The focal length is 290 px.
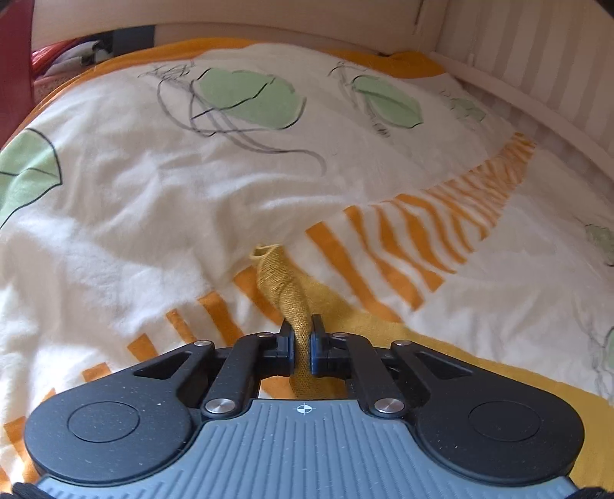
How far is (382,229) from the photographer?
226mm

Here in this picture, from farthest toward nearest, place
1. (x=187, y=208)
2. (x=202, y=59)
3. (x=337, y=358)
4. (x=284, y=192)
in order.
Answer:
(x=202, y=59) > (x=284, y=192) > (x=187, y=208) > (x=337, y=358)

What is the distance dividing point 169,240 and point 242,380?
121 millimetres

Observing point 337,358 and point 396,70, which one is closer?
point 337,358

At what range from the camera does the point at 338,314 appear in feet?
0.592

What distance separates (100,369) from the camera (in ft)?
0.376

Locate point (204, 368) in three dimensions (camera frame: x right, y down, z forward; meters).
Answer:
(-0.031, 0.035, 0.081)

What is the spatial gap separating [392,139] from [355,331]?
0.316 m

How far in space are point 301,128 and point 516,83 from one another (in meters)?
1.049

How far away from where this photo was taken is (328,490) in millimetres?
37

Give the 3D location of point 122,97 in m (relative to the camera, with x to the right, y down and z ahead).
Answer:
(-0.165, -0.145, 0.192)

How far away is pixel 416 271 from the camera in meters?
0.217

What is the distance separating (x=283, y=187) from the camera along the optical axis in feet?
0.692

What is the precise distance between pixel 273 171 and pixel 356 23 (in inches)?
27.79

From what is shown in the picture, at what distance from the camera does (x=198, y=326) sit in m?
0.147

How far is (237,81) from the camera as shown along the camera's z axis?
0.860ft

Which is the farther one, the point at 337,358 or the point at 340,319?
the point at 340,319

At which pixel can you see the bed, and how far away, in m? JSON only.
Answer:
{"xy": [499, 83], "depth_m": 0.721}

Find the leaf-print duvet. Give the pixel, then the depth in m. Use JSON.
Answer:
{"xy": [154, 200], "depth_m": 0.166}
